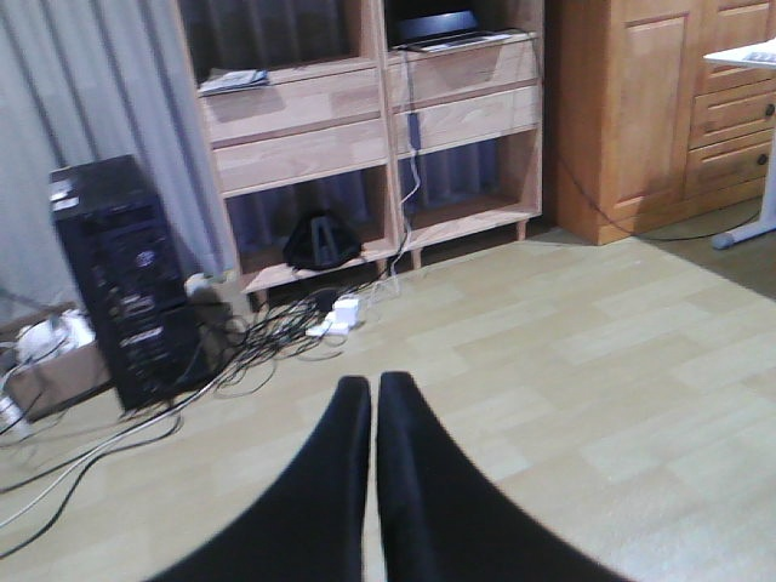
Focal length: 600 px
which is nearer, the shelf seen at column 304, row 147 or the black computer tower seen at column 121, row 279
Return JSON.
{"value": "black computer tower"}
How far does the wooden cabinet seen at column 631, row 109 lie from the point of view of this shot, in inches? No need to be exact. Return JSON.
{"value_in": 82}
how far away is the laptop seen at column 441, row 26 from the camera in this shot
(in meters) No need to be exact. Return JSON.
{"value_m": 2.08}
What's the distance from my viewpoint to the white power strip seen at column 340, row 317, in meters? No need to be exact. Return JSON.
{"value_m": 1.95}
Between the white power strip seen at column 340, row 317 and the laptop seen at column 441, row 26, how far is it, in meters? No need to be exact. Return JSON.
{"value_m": 1.06}
